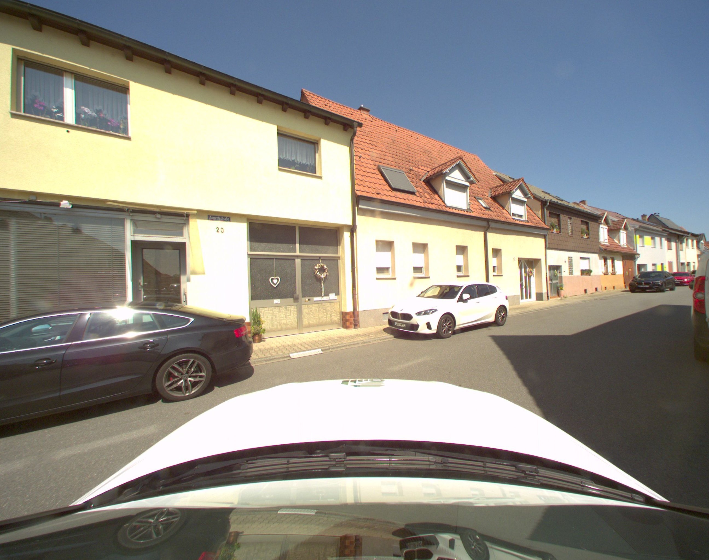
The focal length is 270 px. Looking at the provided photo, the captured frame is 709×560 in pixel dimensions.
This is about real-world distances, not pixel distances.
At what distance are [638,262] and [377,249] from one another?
32133mm

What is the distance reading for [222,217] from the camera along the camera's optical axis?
6594 millimetres

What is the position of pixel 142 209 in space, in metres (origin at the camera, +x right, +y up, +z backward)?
(-4.77, 1.50, -5.84)

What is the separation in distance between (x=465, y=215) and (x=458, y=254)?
66.0 inches

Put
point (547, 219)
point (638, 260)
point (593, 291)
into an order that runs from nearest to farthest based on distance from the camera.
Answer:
point (547, 219), point (593, 291), point (638, 260)

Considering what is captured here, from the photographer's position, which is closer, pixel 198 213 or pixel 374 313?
pixel 198 213

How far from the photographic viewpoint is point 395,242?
9.59m

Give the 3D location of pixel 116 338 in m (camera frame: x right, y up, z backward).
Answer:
(-3.11, -0.77, -3.40)

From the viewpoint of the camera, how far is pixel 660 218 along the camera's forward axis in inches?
1682

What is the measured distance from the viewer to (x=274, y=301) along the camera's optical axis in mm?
7542

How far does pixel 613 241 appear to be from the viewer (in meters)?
24.1

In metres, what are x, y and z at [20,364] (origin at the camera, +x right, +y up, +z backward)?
(-3.71, -0.92, -2.91)

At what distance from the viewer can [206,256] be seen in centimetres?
646

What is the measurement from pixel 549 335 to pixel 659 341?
6.27 ft

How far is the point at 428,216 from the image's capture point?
10.3 metres

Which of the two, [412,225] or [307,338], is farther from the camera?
[412,225]

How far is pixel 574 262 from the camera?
60.2 ft

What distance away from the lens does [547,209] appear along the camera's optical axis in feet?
52.9

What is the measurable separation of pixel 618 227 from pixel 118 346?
35.7 m

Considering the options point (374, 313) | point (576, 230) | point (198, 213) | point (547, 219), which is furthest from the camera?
point (576, 230)

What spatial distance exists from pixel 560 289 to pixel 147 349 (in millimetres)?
20945

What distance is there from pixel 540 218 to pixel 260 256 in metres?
16.4

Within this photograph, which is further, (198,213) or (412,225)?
(412,225)
